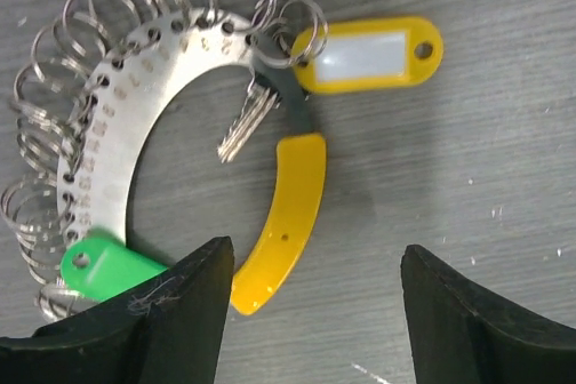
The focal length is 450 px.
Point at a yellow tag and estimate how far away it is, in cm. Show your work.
Position in the image: (394, 53)
Opposite edges: (312, 60), (443, 47)
Size in pixels = sqrt((443 - 312)**2 + (60 - 47)**2) = 132 px
Real size ~ 4.2 cm
Distance from the camera = focal length * real size / size in pixels = 450 * 4.2 / 132 = 14.3 cm
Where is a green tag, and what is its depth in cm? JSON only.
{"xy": [100, 268], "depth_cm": 16.8}
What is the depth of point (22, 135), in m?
0.160
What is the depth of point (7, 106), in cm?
15.5
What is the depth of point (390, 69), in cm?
14.3
